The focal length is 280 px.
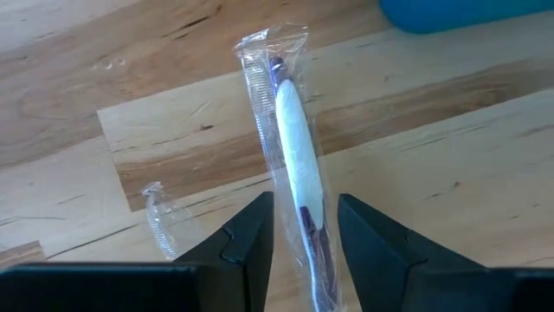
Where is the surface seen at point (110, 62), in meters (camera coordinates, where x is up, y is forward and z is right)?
(0.038, 0.111, -0.067)

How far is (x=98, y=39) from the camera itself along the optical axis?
0.360 feet

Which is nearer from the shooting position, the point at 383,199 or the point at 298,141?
the point at 298,141

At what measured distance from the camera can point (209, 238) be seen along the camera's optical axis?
0.068m

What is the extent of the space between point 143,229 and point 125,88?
2.32 inches

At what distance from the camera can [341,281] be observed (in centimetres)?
12.4

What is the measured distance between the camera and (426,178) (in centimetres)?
12.9

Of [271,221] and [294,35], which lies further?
[294,35]

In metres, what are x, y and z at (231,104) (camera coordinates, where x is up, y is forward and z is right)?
(0.023, 0.118, -0.020)

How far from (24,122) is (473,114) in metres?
0.191

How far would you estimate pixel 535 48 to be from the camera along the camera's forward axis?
4.99 inches

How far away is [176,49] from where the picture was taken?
113mm

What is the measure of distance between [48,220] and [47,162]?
0.080ft

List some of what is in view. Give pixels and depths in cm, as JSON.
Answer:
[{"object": "white-and-purple toothbrush", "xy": [297, 165], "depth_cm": 10.6}]

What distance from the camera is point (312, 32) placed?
0.384ft

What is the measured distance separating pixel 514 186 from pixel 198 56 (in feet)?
0.517

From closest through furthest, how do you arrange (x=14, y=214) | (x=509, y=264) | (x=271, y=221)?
(x=271, y=221)
(x=14, y=214)
(x=509, y=264)

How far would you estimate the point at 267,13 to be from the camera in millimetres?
115
